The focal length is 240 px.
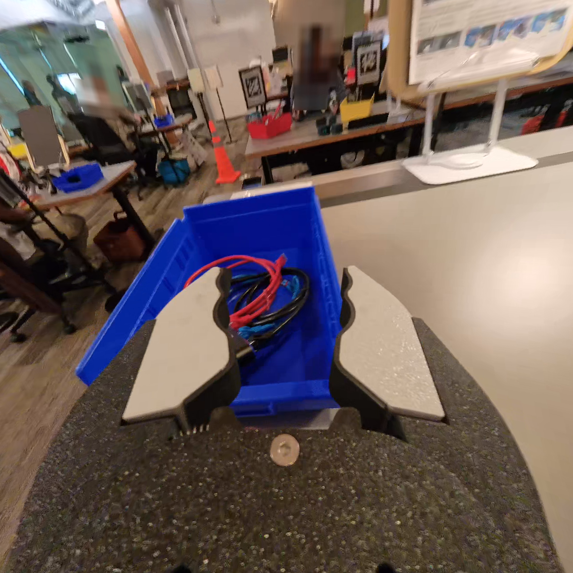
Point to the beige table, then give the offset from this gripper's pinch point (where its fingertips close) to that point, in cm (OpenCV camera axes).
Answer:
(449, 278), offset (22.0, 0.0, 17.9)

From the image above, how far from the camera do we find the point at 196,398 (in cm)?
6.3

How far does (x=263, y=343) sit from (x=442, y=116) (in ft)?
6.884

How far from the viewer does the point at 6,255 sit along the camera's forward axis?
4.286ft

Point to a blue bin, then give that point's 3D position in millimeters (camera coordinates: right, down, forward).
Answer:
[248, 229], at (-65, -96, 406)

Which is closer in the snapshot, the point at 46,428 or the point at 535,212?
the point at 535,212

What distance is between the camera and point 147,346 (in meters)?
0.078

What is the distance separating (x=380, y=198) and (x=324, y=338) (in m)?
0.365

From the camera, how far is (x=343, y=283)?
0.392ft

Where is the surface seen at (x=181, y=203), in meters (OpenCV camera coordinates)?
(-1.335, -1.050, 3.059)

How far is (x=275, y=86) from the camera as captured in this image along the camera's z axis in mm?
3024

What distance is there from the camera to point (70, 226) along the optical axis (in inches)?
74.11

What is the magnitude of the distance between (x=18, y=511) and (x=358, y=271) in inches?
66.07

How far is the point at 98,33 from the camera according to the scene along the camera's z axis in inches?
194.39

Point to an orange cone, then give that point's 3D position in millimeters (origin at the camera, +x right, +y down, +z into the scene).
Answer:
(224, 158), at (-821, -1707, 3201)

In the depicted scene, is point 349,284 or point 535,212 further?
point 535,212

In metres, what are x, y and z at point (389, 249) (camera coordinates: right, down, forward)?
(0.165, -0.059, 0.387)

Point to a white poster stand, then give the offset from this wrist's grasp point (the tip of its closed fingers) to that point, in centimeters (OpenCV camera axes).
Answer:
[471, 161], offset (41.9, -27.3, 40.0)

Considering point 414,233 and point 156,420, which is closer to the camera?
point 156,420

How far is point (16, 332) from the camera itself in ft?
5.660

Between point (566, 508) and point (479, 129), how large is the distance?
4.332 m
